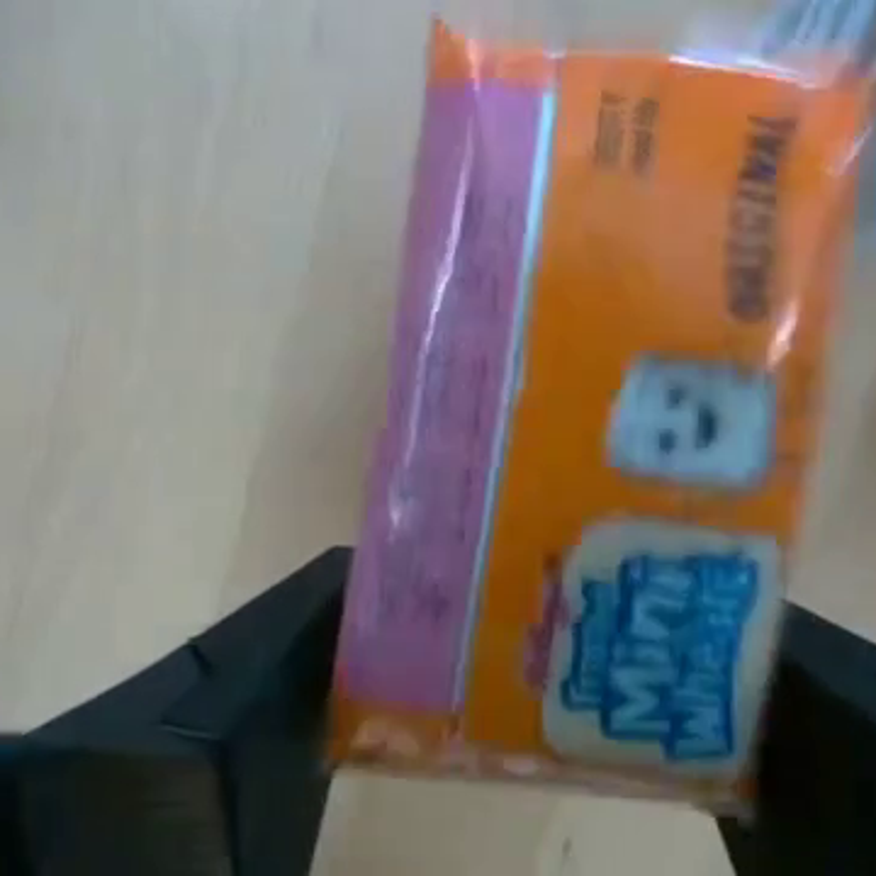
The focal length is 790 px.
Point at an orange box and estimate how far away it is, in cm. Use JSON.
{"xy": [594, 417], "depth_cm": 6.6}
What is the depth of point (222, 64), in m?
0.182
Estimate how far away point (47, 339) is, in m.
0.186
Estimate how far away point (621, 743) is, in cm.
6.9
